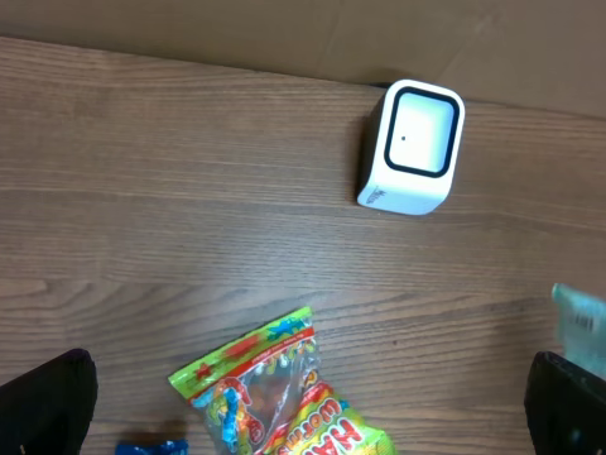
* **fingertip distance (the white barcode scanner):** 36.1 cm
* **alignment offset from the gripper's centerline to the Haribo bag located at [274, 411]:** left by 2.7 cm, down by 23.0 cm
